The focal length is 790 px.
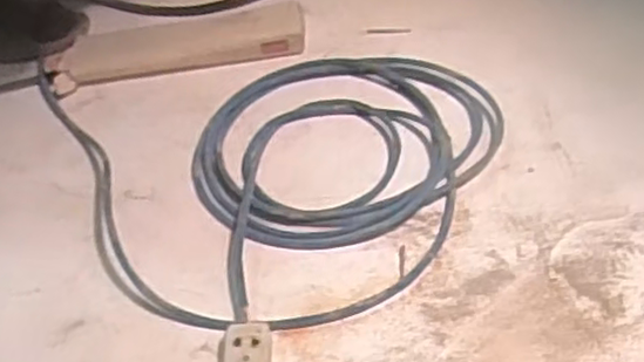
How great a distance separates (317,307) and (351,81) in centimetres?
34.6

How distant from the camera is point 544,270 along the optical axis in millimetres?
789

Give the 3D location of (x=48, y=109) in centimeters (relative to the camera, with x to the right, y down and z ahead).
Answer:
(-35.3, -9.2, 102.7)

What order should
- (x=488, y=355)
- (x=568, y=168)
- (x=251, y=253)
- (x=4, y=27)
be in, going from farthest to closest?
(x=4, y=27)
(x=568, y=168)
(x=251, y=253)
(x=488, y=355)

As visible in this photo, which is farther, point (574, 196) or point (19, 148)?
point (19, 148)

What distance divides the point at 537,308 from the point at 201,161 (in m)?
0.417

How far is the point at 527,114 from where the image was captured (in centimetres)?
94.1

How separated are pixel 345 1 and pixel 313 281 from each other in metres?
0.518

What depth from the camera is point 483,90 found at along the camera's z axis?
96.3cm

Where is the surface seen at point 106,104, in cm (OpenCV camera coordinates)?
(-27.8, -9.8, 102.4)

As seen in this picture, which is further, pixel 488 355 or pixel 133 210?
pixel 133 210

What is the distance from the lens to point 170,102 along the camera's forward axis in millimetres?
1018

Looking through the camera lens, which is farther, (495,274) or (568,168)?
(568,168)

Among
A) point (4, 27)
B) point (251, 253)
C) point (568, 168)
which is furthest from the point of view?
point (4, 27)

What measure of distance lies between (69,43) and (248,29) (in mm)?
253

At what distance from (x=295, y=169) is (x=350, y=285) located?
0.173 meters

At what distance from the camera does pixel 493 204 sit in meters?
0.852

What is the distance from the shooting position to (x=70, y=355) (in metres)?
0.756

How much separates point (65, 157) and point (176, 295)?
0.263 m

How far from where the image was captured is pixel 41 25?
1.102 metres

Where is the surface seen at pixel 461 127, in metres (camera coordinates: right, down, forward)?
(0.165, -0.064, 0.932)

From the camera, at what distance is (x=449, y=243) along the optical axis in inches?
32.45

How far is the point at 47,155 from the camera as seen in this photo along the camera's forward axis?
0.950 metres
